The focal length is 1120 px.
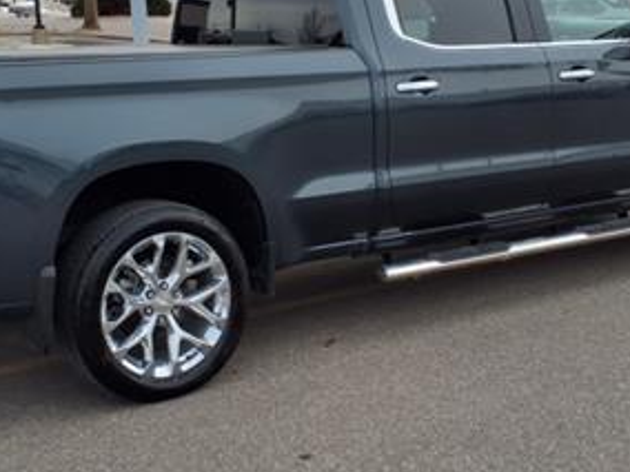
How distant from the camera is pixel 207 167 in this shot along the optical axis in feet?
15.0

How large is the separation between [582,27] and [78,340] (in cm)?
309

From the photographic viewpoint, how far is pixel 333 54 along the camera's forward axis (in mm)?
4839

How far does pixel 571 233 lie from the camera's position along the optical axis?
18.7 ft

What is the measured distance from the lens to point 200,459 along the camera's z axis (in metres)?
3.95

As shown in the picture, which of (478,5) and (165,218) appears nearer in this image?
(165,218)

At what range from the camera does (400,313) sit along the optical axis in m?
5.59

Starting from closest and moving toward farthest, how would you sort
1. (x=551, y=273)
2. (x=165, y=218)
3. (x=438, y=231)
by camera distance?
(x=165, y=218) < (x=438, y=231) < (x=551, y=273)

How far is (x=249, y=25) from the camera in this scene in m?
5.52

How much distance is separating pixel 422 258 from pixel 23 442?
2.07 meters

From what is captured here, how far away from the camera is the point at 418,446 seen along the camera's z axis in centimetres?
398

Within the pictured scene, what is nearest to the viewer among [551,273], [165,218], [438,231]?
[165,218]

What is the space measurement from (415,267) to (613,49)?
1700 millimetres

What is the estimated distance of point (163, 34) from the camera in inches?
1238

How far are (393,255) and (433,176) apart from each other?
1.42 ft

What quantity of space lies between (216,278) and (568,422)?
1474 mm

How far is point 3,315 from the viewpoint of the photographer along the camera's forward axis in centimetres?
414

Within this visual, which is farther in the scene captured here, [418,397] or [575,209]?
[575,209]

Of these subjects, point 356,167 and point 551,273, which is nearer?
point 356,167

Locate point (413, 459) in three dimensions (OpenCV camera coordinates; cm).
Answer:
(33, 76, 387)

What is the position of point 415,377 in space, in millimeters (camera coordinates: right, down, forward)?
(413, 580, 4654)

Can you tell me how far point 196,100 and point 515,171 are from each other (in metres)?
1.74

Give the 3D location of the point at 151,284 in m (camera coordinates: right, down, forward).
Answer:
(-0.64, 0.19, 4.37)
